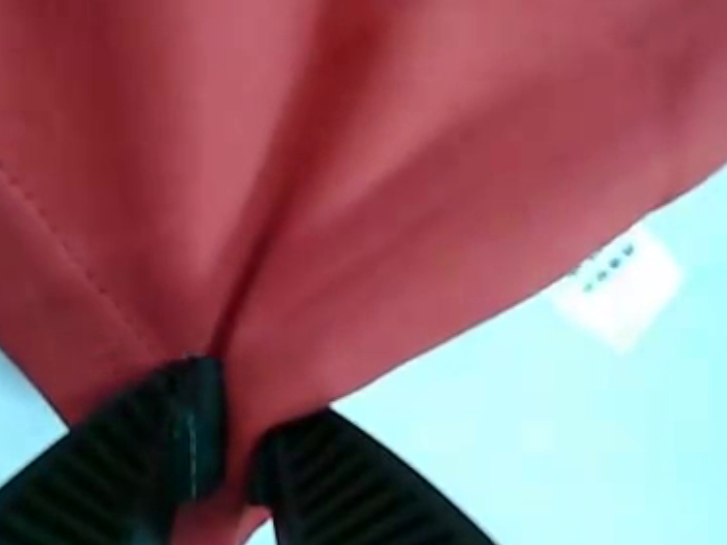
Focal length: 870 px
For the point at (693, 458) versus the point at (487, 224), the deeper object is the point at (693, 458).
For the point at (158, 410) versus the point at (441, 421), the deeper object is the point at (441, 421).
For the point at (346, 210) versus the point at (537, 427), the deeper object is the point at (537, 427).
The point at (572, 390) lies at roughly 157 millimeters from the camera.
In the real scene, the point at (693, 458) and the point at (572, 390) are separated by 31 millimeters, point to point.
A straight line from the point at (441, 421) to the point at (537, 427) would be 18 millimeters long.
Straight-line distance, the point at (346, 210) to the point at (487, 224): 20 millimeters.
